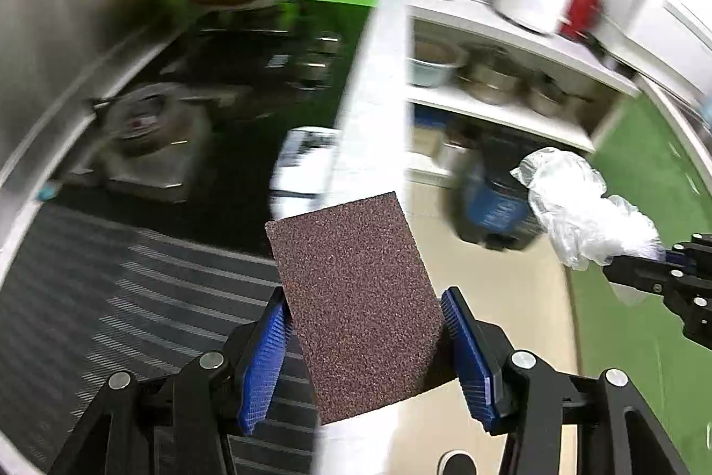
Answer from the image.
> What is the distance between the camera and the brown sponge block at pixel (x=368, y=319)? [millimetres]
Around 101 millimetres.
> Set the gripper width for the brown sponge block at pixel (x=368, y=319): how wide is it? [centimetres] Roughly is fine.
Roughly 5 centimetres.
